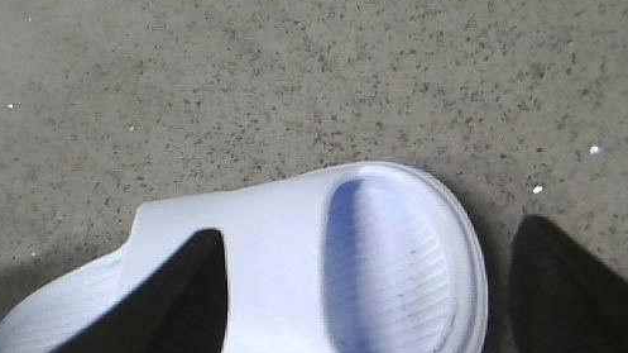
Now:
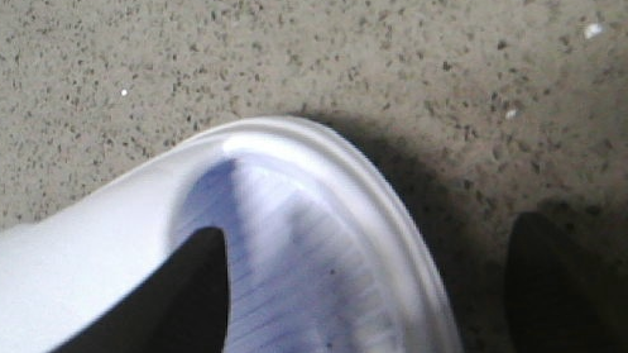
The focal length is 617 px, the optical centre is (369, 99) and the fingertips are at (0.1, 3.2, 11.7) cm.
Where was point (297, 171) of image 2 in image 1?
[406, 191]
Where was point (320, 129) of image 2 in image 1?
[423, 172]
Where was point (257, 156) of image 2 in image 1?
[379, 180]
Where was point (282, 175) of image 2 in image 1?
[393, 194]
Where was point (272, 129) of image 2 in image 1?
[393, 166]
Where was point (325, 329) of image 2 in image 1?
[400, 286]
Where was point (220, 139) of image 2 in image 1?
[357, 166]
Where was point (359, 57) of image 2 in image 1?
[447, 142]
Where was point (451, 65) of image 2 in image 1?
[506, 156]
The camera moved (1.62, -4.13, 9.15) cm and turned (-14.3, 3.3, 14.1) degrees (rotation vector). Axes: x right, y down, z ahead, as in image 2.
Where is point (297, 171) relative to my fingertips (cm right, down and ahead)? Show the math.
In image 1: (406, 191)
Lens distortion: small
Corrected for the turn = (406, 191) rotated by (14.3, -3.3, -14.1) degrees = (373, 30)
Disparity in y = 30 − 171 = -141 px
Pixels from centre = 30 − 99 = -69 px
Depth = (focal length × move down − pixels from centre × move ahead) / disparity = (617 × (-4.13) − (-69) × 9.15) / (-141) = (-2548.21 − (-631.35)) / (-141) = -1916.86 / (-141) = 13.6 cm
Right of the camera = (x − centre x) × depth / focal length = (297 − 369) × 13.6 / 617 = -1.6 cm
Down from the camera = (y − centre y) × depth / focal length = (171 − 99) × 13.6 / 617 = 1.6 cm
From the fingertips = (right, down, depth) − fingertips = (-1.6, 1.6, 13.6) − (0.1, 3.2, 11.7) = (-1.7, -1.6, 1.9) cm
Between the fingers? no
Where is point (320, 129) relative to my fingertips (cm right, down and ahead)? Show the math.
In image 1: (423, 172)
Lens distortion: small
Corrected for the turn = (423, 172) rotated by (14.3, -3.3, -14.1) degrees = (385, 8)
Disparity in y = 8 − 129 = -121 px
Pixels from centre = 8 − 99 = -91 px
Depth = (focal length × move down − pixels from centre × move ahead) / disparity = (617 × (-4.13) − (-91) × 9.15) / (-121) = (-2548.21 − (-832.65)) / (-121) = -1715.56 / (-121) = 14.2 cm
Right of the camera = (x − centre x) × depth / focal length = (320 − 369) × 14.2 / 617 = -1.1 cm
Down from the camera = (y − centre y) × depth / focal length = (129 − 99) × 14.2 / 617 = 0.7 cm
From the fingertips = (right, down, depth) − fingertips = (-1.1, 0.7, 14.2) − (0.1, 3.2, 11.7) = (-1.2, -2.5, 2.5) cm
Between the fingers? no
